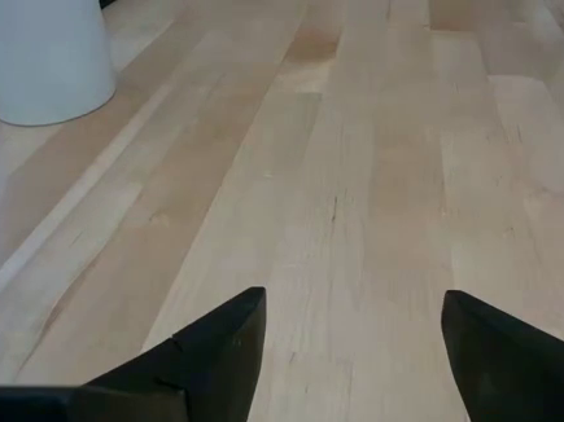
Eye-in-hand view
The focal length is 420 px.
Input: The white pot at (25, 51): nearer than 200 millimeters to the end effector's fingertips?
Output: no
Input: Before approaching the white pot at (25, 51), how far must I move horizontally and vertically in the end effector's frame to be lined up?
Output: left by 206 millimeters, then up by 78 millimeters
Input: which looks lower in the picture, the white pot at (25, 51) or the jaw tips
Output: the jaw tips
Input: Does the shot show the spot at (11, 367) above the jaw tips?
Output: no
